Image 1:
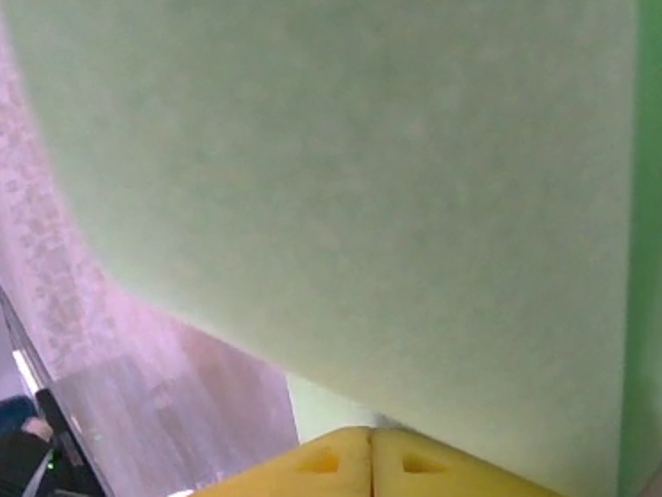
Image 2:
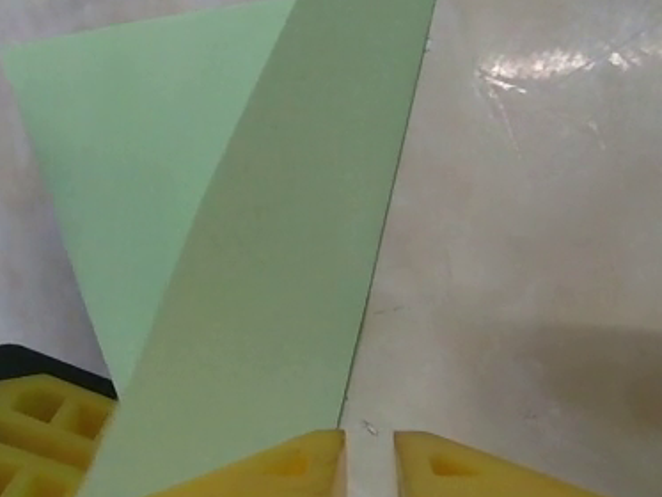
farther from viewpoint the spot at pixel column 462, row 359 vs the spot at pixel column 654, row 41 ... spot at pixel column 462, row 359
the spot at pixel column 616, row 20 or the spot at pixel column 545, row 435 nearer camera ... spot at pixel column 616, row 20
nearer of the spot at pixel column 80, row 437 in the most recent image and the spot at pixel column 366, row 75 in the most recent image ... spot at pixel column 366, row 75 in the most recent image
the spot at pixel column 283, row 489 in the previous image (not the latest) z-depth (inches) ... 3.0
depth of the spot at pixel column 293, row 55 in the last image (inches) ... 3.7
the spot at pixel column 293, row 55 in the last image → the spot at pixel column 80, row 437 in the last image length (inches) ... 4.4
